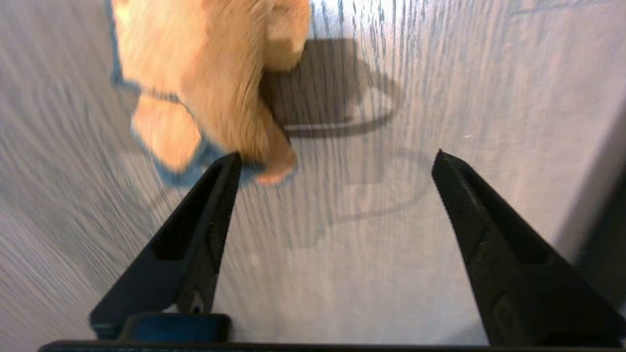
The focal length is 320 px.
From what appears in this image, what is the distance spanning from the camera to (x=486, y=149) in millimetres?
254

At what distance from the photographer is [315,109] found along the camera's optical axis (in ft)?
0.712

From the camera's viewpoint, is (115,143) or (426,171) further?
(426,171)

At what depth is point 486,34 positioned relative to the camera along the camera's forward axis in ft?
0.669

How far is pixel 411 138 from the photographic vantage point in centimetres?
23.9

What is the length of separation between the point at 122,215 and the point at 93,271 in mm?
78

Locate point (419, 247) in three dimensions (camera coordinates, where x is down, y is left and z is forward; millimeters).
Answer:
(73, -106, 310)

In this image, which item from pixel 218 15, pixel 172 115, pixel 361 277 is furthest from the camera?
pixel 361 277

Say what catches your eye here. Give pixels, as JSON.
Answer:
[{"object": "cloth", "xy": [206, 73]}]

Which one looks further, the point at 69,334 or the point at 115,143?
the point at 69,334

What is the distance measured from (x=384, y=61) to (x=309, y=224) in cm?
14.6

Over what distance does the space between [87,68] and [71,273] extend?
19.9 cm

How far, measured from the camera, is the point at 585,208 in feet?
0.914

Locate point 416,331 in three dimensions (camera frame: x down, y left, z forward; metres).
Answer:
(0.207, -0.135, 0.404)

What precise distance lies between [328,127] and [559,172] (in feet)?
0.716

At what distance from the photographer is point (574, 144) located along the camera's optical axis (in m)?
0.260

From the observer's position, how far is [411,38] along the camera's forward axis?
0.198m

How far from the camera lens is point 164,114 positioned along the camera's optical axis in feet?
0.600
